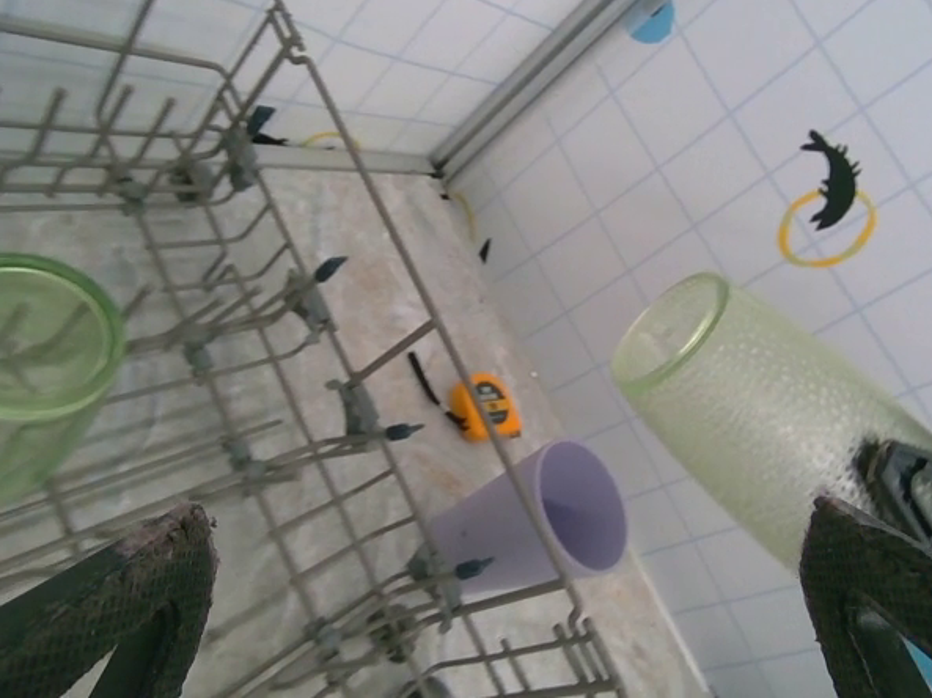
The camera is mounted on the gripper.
Of two statements, 'the dish rack at <131, 167> is left of the centre' and 'the dish rack at <131, 167> is right of the centre', which is false, the second or the first?

the second

Which way, right or left, should the translucent green cup at <60, 324> be pushed, as seen from the camera, to bring it to the middle of the picture?

right

Measured horizontally, which side edge of the photo is a shorter distance from the translucent green cup at <60, 324>: left or right?

left

